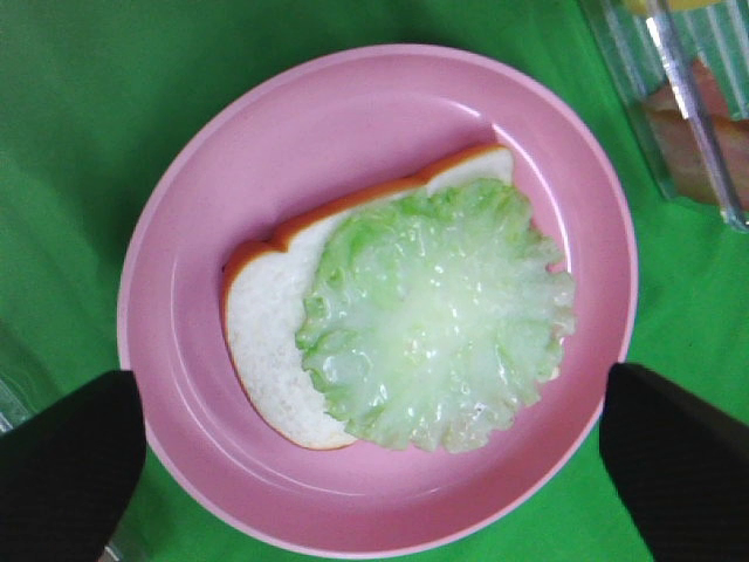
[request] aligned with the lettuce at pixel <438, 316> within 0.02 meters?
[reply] No
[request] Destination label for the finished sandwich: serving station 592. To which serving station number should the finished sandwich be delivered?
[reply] The finished sandwich should be delivered to serving station 592.
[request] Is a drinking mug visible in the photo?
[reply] No, there is no mug.
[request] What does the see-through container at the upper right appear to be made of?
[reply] The container appears to be made of clear plastic.
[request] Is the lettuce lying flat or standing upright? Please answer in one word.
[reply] Flat
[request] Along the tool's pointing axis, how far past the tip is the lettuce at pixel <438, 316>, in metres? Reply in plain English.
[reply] About 0.110 meters, forward only.
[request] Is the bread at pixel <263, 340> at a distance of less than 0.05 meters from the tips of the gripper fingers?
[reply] No
